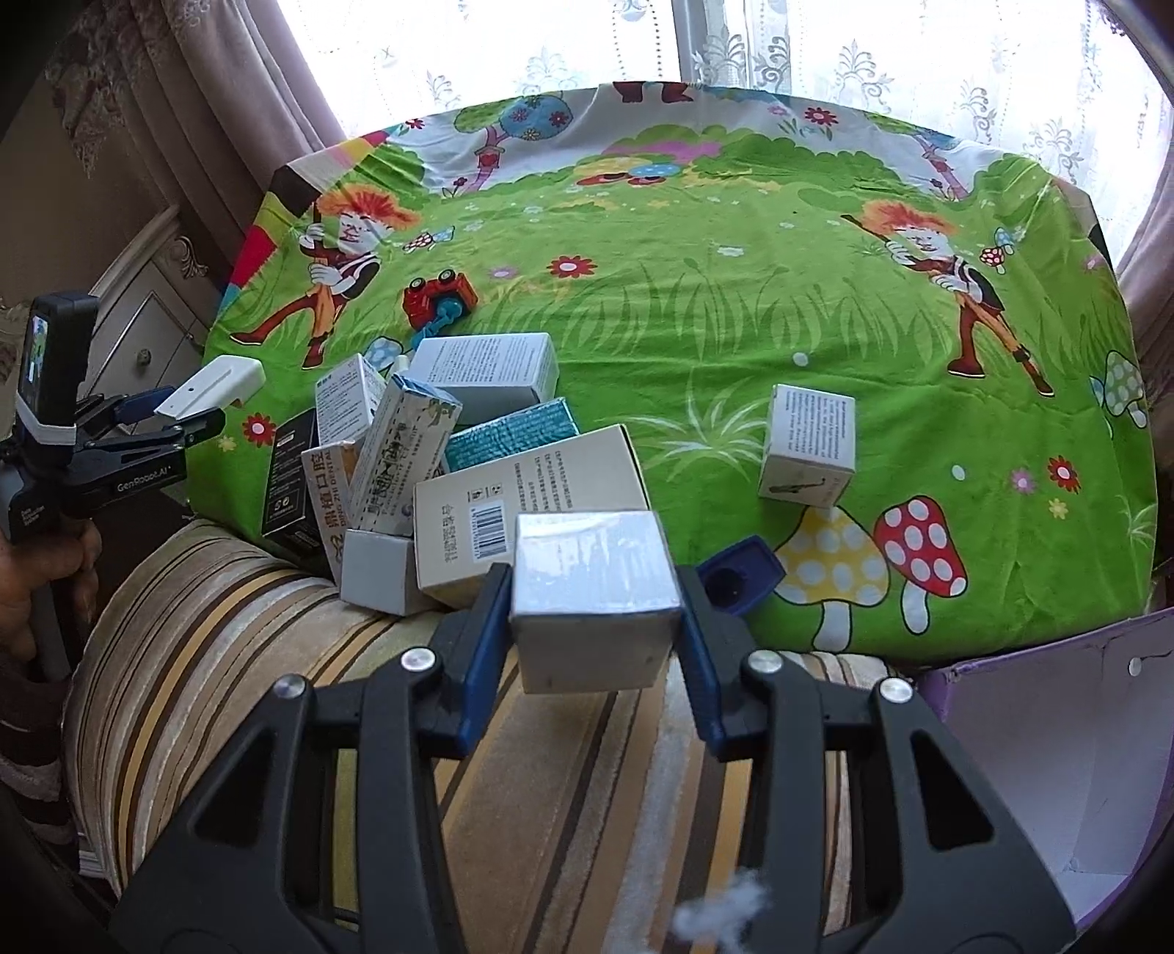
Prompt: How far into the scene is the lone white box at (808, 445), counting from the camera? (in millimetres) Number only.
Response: 180

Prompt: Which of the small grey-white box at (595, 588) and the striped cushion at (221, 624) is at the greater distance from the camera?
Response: striped cushion

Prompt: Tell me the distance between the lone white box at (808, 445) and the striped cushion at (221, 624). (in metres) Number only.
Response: 0.287

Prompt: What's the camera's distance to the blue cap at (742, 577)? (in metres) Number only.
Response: 0.173

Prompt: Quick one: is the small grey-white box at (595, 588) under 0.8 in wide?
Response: Nope.

